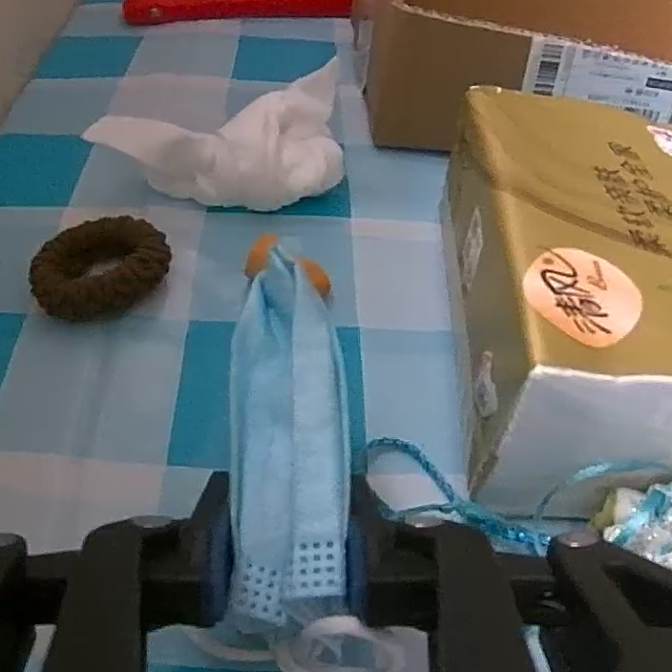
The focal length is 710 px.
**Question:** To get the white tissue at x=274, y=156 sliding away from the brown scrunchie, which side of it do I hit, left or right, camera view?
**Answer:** left

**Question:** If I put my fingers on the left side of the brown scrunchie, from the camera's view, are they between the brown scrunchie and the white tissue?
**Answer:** no

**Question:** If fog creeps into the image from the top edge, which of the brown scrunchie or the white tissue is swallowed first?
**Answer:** the white tissue

